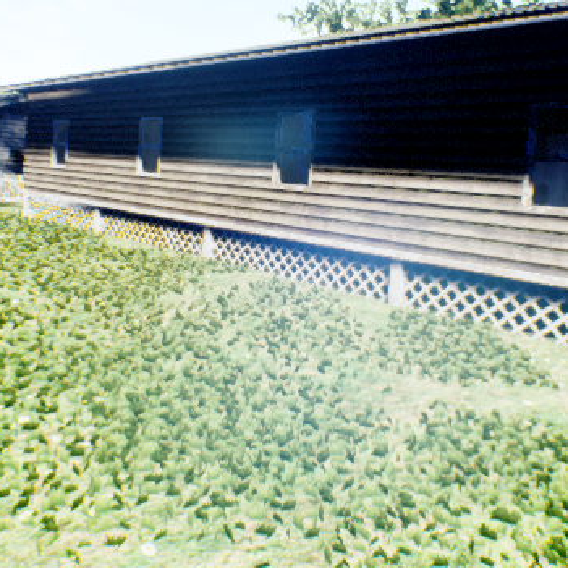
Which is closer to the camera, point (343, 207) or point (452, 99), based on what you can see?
point (452, 99)

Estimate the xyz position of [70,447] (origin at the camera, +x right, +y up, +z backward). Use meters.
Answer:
(-1.59, -1.17, -4.17)

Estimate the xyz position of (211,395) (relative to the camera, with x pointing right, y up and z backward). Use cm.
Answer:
(-69, -101, -523)

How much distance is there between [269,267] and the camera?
11138 millimetres

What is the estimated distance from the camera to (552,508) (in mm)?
3657

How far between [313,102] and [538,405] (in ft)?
22.0

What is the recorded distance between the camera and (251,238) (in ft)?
37.4

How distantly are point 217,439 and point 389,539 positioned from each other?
5.26 ft

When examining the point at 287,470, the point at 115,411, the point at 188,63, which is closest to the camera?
the point at 287,470

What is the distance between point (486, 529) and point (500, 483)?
68 cm

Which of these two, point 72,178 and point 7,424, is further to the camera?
point 72,178

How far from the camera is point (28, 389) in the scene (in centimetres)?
500

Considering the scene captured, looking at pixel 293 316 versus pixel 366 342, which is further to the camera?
pixel 293 316

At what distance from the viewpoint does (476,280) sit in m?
8.24

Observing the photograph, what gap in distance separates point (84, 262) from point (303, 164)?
6.40m

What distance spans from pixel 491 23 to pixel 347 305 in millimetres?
4913

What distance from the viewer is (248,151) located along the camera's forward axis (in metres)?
11.0

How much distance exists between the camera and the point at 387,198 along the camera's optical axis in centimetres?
896

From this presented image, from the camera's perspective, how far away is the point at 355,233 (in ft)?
31.2

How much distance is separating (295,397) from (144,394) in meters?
1.41

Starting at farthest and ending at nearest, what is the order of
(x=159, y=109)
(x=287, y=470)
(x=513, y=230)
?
(x=159, y=109) > (x=513, y=230) > (x=287, y=470)

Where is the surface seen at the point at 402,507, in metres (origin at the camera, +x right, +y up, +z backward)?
(0.77, -1.39, -3.63)

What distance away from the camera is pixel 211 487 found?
3830 millimetres
